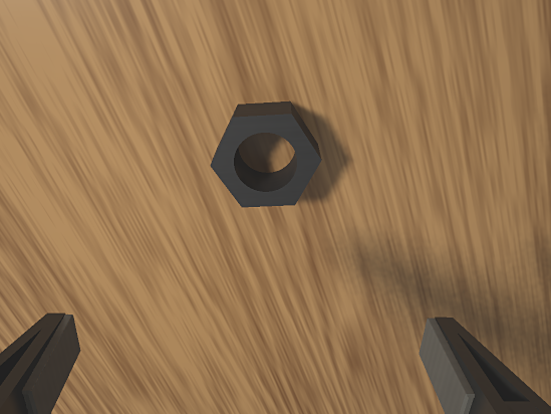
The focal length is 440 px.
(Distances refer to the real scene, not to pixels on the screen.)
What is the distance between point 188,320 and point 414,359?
0.342 feet

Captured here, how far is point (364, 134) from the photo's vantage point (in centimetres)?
15.9

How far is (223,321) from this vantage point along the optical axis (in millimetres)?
199

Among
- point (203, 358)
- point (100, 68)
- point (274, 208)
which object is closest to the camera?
point (100, 68)

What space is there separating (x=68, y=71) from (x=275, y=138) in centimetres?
7.5

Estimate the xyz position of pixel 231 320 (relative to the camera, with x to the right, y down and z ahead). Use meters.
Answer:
(-0.020, 0.050, 0.198)

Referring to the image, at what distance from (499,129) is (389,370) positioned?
11.8cm

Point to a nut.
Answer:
(262, 183)

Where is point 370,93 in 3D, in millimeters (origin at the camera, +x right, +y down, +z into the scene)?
(33, -39, 153)

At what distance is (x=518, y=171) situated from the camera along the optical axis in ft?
0.541

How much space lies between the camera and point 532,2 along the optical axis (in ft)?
0.457

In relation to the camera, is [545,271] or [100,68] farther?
[545,271]

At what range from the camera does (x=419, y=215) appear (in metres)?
0.174

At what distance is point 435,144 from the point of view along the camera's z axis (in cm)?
16.0

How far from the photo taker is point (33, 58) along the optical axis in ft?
0.485

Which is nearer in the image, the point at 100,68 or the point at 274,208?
the point at 100,68

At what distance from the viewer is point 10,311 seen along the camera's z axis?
0.198 meters

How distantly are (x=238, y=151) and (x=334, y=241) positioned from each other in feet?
0.177
